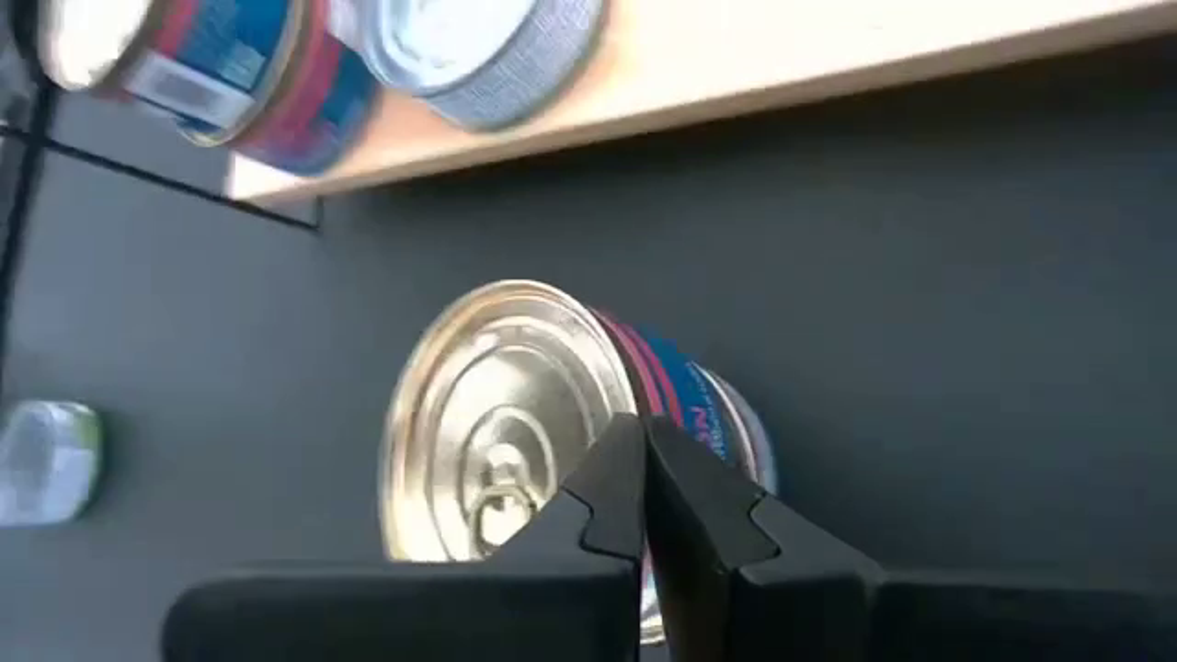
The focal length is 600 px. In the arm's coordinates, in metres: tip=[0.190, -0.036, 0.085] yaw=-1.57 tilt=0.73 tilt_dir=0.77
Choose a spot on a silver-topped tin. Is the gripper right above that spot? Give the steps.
Silver-topped tin: at (484, 56)
Going straight down, the gripper lands at: (786, 428)
Gap right in the image ≈ -0.066 m
Gap up in the image ≈ 0.111 m
Image right, in the arm's axes = (cos(yaw), sin(yaw)) = (cos(-1.57), sin(-1.57)) = (0.001, -1.000)
Image up, in the arm's axes = (-sin(yaw), cos(yaw)) = (1.000, 0.001)
Move = gap right * image right + gap up * image up = -0.066 * (0.001, -1.000) + 0.111 * (1.000, 0.001) = (0.111, 0.066) m
Target = tip + move = (0.190, -0.036) + (0.111, 0.066) = (0.301, 0.030) m
Distance to move = sqrt(0.111^2 + 0.066^2) = 0.129 m
Lined up (within 0.02 m)? 0.129 >= 0.02, so no
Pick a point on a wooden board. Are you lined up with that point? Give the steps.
Wooden board: at (701, 61)
Going straight down, the gripper lands at: (786, 428)
Gap right in the image ≈ -0.010 m
Gap up in the image ≈ 0.109 m
Image right, in the arm's axes = (cos(yaw), sin(yaw)) = (cos(-1.57), sin(-1.57)) = (0.001, -1.000)
Image up, in the arm's axes = (-sin(yaw), cos(yaw)) = (1.000, 0.001)
Move = gap right * image right + gap up * image up = -0.010 * (0.001, -1.000) + 0.109 * (1.000, 0.001) = (0.109, 0.010) m
Target = tip + move = (0.190, -0.036) + (0.109, 0.010) = (0.299, -0.026) m
Distance to move = sqrt(0.109^2 + 0.010^2) = 0.109 m
Lined up (within 0.02 m)? 0.109 >= 0.02, so no
